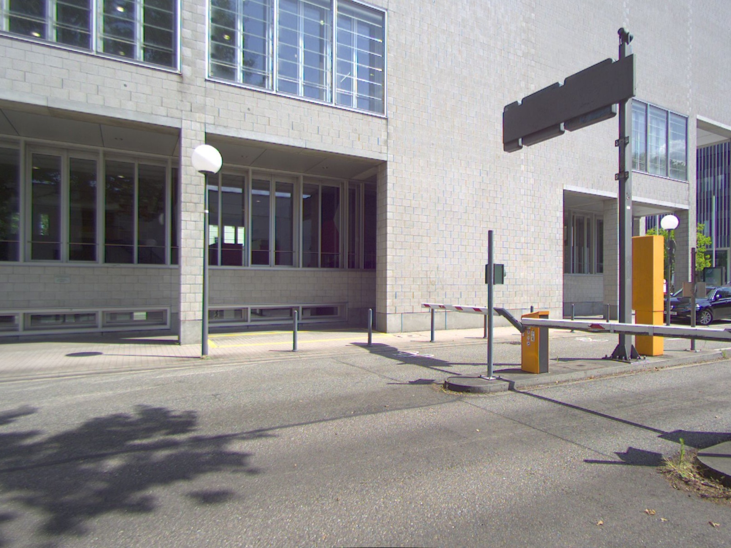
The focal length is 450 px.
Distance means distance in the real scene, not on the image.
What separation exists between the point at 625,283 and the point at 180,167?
955 centimetres

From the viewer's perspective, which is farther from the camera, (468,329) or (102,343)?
(468,329)

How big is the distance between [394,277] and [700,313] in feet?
41.8

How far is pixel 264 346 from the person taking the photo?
9.69 meters

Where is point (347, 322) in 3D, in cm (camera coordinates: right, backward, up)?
(-59, -1495, -153)

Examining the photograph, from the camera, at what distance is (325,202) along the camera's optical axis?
705 inches

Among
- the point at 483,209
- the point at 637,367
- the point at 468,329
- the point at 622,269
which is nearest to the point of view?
the point at 637,367

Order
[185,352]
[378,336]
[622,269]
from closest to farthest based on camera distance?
[622,269] → [185,352] → [378,336]

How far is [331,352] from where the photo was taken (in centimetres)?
962

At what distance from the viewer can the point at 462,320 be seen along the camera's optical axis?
14192 millimetres

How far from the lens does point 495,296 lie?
14.9 m

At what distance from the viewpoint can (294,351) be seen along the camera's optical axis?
30.8 feet

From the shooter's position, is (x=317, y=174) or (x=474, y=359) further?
(x=317, y=174)

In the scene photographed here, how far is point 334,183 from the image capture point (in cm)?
1552

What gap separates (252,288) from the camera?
1376cm

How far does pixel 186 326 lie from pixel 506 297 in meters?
10.1

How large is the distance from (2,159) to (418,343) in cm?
1397

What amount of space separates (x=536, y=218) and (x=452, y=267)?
13.4 ft

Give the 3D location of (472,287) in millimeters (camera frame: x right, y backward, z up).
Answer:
(3465, -14385, -423)

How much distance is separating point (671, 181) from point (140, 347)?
21.9 metres

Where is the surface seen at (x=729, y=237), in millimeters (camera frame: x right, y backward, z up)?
(19528, -23226, 1894)

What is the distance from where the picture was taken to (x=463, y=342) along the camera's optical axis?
10.8 m

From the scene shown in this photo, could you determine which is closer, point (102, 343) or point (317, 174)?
point (102, 343)
